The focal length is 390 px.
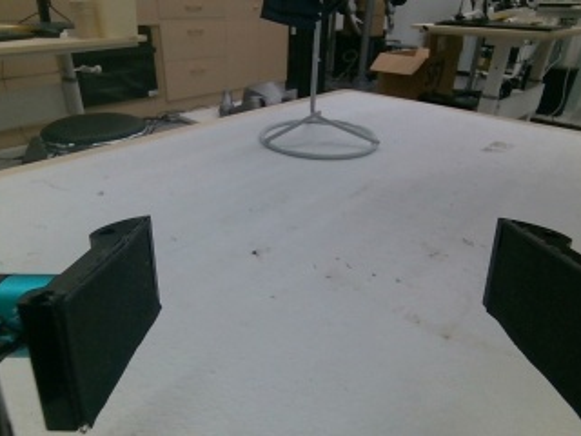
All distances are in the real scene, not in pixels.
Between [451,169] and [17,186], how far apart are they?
39.2 centimetres

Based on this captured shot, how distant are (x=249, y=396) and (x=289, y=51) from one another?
12.017ft

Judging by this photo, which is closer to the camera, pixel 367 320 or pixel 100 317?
pixel 100 317

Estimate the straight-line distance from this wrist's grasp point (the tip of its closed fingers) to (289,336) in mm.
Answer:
91

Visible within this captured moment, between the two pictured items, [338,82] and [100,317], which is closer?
[100,317]

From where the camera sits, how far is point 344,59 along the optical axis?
3606 mm

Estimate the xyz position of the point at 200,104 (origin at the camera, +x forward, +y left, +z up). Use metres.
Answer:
(3.047, 0.703, 0.888)

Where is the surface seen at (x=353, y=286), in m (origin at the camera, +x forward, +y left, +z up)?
(0.224, -0.035, -0.038)

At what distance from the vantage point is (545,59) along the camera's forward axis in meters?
2.445

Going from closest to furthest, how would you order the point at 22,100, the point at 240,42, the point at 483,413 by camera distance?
the point at 483,413
the point at 22,100
the point at 240,42

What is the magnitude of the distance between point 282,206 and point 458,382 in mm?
177

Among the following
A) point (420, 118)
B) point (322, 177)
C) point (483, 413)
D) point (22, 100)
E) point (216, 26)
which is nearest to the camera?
point (483, 413)

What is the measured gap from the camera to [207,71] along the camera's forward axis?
299.0 cm

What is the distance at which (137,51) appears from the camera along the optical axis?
101.98 inches

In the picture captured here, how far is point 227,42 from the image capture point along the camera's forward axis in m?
3.030

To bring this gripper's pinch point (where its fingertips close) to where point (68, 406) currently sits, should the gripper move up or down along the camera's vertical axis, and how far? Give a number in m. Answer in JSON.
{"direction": "down", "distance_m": 0.023}

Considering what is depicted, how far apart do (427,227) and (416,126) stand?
0.283 metres

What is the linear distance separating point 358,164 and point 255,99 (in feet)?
7.098

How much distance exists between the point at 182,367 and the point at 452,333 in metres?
0.130

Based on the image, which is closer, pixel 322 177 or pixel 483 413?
pixel 483 413

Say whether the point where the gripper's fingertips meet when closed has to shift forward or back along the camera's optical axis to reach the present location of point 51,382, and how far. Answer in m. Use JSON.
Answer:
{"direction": "back", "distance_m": 0.055}

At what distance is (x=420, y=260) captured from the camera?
0.248 metres

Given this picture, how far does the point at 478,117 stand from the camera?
0.577 m

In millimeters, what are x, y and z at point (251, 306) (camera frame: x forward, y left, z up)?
(206, 21, -46)

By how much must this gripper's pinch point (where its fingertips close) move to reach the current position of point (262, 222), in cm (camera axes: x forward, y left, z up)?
(17.0, 2.8, 0.3)

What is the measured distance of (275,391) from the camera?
0.162 m

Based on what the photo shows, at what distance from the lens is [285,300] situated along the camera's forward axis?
8.30 inches
